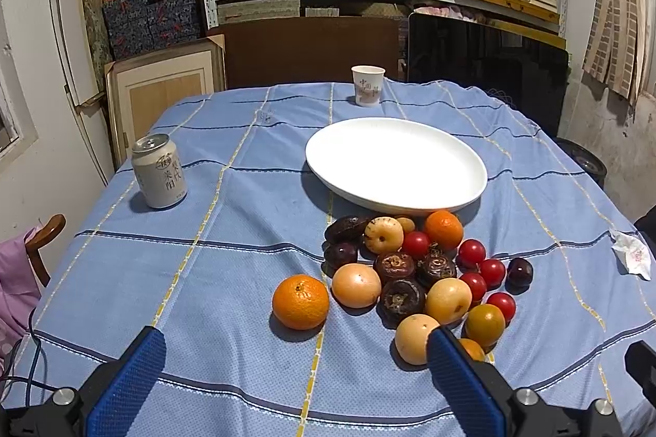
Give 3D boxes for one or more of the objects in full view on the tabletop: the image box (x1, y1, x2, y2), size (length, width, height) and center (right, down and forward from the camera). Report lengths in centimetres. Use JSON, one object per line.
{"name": "pale yellow round fruit", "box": [331, 263, 382, 309], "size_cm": [4.0, 3.2, 2.5], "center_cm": [2.5, 6.1, 27.8]}
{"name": "red cherry tomato", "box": [401, 231, 430, 260], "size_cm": [2.5, 2.2, 2.0], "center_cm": [9.0, 3.0, 32.1]}
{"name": "pale yellow round fruit", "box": [364, 217, 404, 255], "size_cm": [3.7, 2.3, 3.3], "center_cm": [5.7, 2.1, 32.0]}

